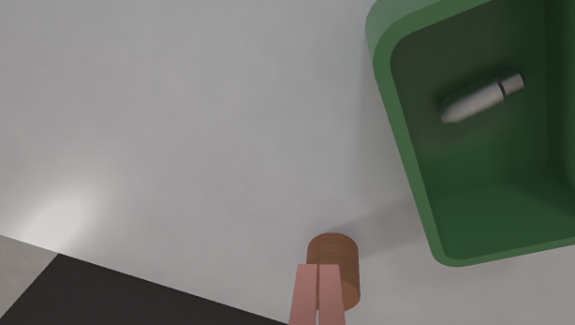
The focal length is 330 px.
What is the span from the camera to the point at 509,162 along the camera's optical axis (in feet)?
0.733

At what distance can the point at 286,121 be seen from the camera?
0.235 metres

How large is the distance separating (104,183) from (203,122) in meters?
0.112

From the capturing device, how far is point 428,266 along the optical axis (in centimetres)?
29.5

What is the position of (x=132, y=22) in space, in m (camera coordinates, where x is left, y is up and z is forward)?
(0.091, 0.082, 0.214)

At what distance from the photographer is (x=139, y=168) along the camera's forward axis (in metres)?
0.276

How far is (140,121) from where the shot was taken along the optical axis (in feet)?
0.826

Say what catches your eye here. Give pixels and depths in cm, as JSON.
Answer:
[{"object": "cylinder", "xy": [342, 256], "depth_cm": 26.4}, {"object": "bin", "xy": [539, 133], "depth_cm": 20.9}]

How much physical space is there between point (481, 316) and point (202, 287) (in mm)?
298

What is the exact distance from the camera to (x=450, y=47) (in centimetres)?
19.0

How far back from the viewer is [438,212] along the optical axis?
23.5 centimetres

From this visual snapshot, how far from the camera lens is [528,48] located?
0.603ft

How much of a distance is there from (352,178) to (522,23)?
141 millimetres

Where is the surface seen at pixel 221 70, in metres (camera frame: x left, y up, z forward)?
(0.041, 0.058, 0.222)
